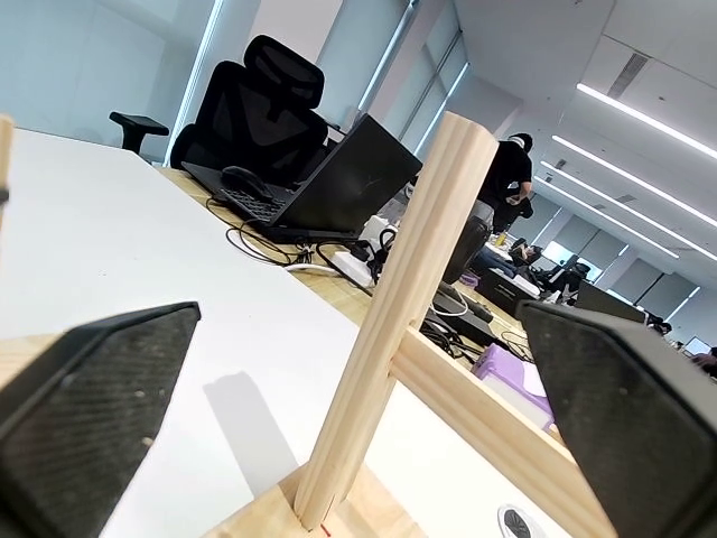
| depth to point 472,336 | 70.0 cm. |
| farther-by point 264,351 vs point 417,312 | 15.6 cm. |
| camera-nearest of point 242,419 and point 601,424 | Point 601,424. |
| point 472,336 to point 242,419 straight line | 55.4 cm. |
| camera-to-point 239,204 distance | 59.3 cm. |
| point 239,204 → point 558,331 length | 59.6 cm. |
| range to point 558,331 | 7.6 cm. |
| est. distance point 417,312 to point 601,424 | 10.5 cm. |
